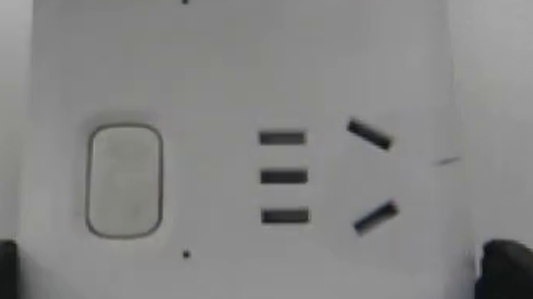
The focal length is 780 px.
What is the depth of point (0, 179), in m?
0.151
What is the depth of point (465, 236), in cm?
12.5
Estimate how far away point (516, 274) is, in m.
0.108
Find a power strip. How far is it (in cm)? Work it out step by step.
Position in the image: (242, 215)
Edge pixels: (32, 87), (451, 87)
Size in the image = 451 - 32 = 419 px
Real size ≈ 7.0 cm
Depth = focal length * real size / size in the image = 780 * 7.0 / 419 = 13.0 cm
